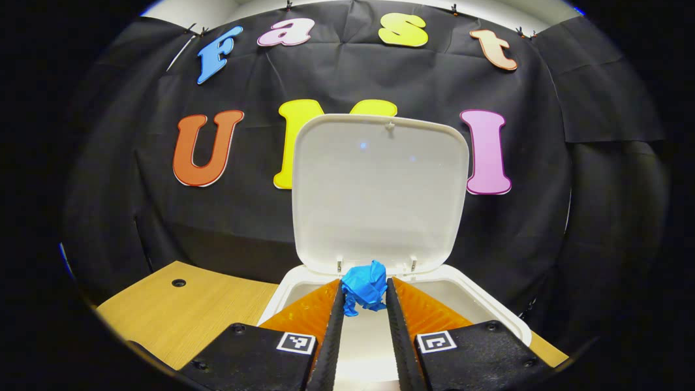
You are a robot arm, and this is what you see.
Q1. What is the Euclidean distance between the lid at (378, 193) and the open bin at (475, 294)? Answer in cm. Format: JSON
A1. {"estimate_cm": 15.1}

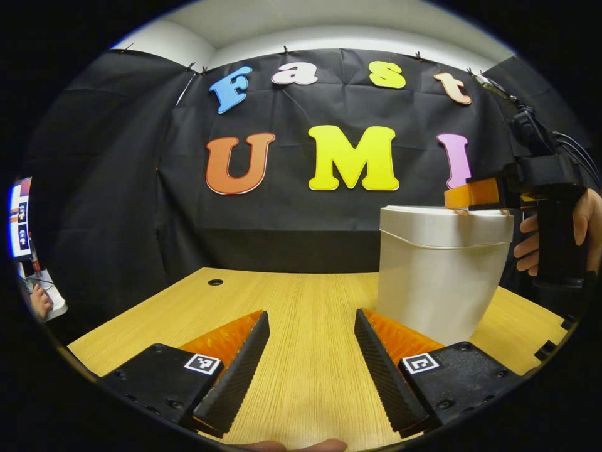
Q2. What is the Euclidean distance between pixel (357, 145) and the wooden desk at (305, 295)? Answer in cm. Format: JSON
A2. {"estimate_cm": 60.2}

